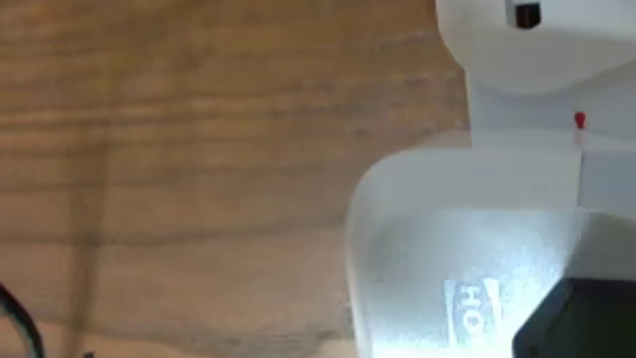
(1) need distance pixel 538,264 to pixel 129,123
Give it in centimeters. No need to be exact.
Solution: 14 cm
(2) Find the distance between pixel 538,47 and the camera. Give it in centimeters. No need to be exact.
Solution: 11 cm
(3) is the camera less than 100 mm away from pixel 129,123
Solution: no
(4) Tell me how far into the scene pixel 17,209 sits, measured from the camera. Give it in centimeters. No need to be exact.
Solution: 23 cm
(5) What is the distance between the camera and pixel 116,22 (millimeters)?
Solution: 192 mm
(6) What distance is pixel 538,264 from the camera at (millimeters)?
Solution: 89 mm
